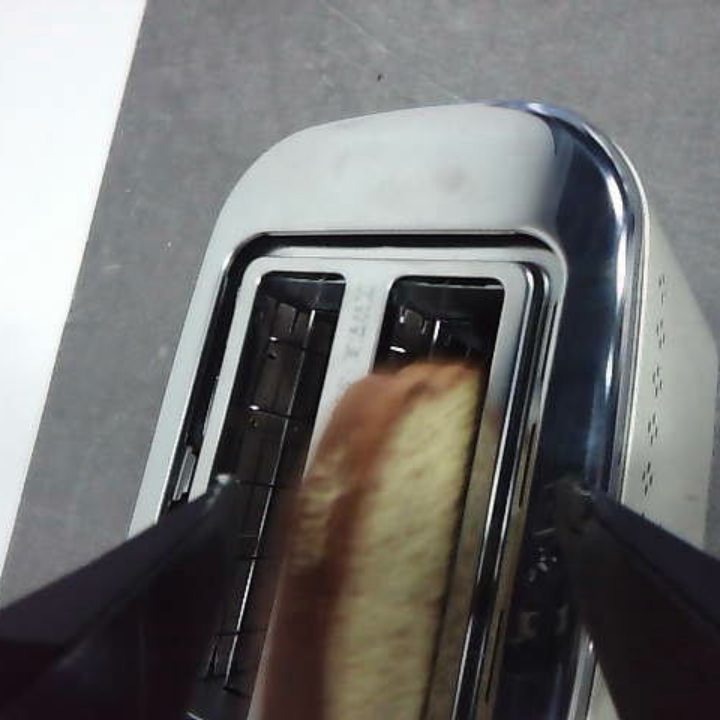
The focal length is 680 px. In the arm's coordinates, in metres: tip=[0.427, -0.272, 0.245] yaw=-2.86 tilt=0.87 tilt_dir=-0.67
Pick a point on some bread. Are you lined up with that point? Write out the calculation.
Bread: at (360, 600)
Where the gripper would land if lowered vertically: (430, 503)
Offset right in the picture ≈ -0.010 m
Offset up in the picture ≈ -0.019 m
Picture right, in the arm's axes = (cos(yaw), sin(yaw)) = (cos(-2.86), sin(-2.86)) = (-0.961, -0.278)
Picture up, in the arm's axes = (-sin(yaw), cos(yaw)) = (0.278, -0.961)
Move = offset right × picture right + offset up × picture up = -0.010 × (-0.961, -0.278) + (-0.019) × (0.278, -0.961) = (0.004, 0.021) m
Goal = tip + move = (0.427, -0.272) + (0.004, 0.021) = (0.431, -0.251) m
Distance to move = √(0.004² + 0.021²) = 0.021 m
Lined up (within 0.02 m)? 0.021 ≥ 0.02, so no
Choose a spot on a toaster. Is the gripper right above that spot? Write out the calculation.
Toaster: at (486, 236)
Where the gripper would land if lowered vertically: (430, 503)
Offset right in the picture ≈ 0.001 m
Offset up in the picture ≈ 0.076 m
Picture right, in the arm's axes = (cos(yaw), sin(yaw)) = (cos(-2.86), sin(-2.86)) = (-0.961, -0.278)
Picture up, in the arm's axes = (-sin(yaw), cos(yaw)) = (0.278, -0.961)
Move = offset right × picture right + offset up × picture up = 0.001 × (-0.961, -0.278) + 0.076 × (0.278, -0.961) = (0.020, -0.073) m
Goal = tip + move = (0.427, -0.272) + (0.020, -0.073) = (0.447, -0.345) m
Distance to move = √(0.020² + (-0.073)²) = 0.076 m
Lined up (within 0.02 m)? 0.076 ≥ 0.02, so no
